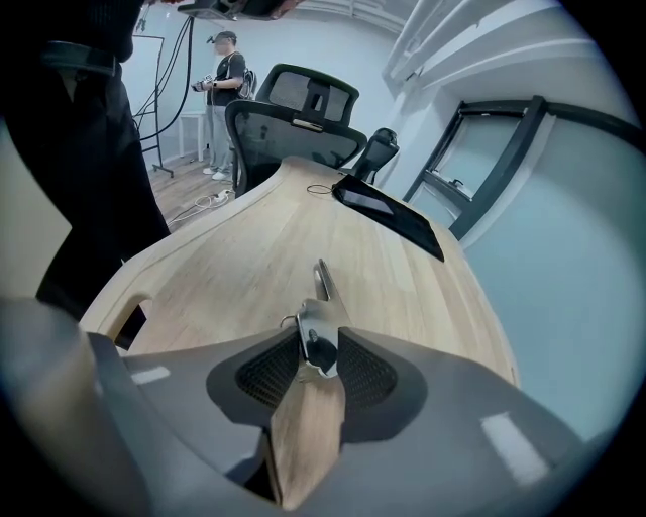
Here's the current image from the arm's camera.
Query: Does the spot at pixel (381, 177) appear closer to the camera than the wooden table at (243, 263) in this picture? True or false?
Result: False.
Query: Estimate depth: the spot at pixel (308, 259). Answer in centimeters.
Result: The camera is 19.4 centimeters from the spot at pixel (308, 259).
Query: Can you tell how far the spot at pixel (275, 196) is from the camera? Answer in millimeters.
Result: It's about 275 millimeters away.
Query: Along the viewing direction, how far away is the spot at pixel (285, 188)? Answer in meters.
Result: It's about 0.310 meters away.
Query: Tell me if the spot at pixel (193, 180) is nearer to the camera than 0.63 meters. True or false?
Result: False.
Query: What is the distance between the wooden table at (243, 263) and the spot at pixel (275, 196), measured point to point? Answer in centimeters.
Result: Looks like 16.8 centimeters.
